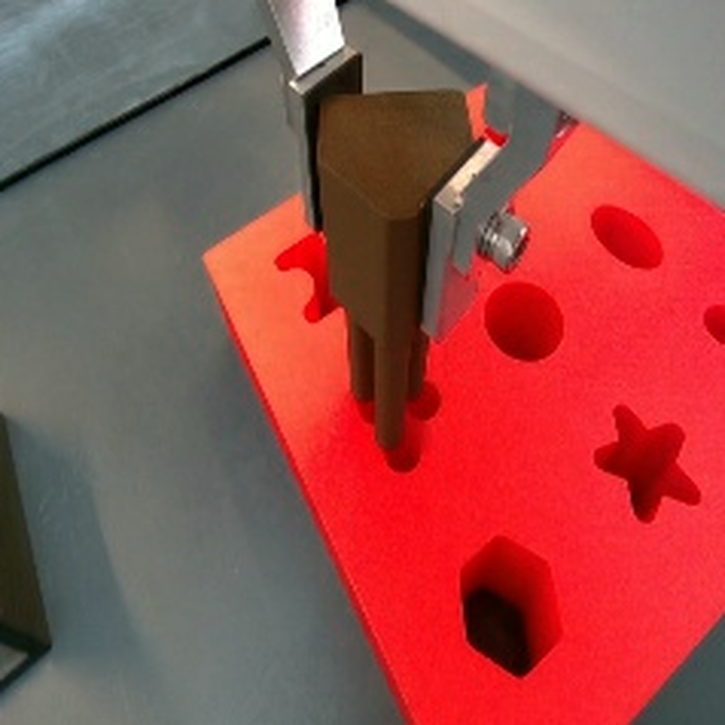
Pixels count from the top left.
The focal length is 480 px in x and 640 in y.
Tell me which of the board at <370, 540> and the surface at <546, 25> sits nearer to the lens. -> That would be the surface at <546, 25>.
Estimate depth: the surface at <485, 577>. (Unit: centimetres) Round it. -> 20 cm from the camera.
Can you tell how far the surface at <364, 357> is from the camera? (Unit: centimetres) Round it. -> 18 cm, roughly.
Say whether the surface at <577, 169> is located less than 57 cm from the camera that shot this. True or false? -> True
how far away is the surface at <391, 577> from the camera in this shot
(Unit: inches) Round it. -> Approximately 7 in.
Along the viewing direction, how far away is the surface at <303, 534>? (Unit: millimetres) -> 231 mm, roughly.
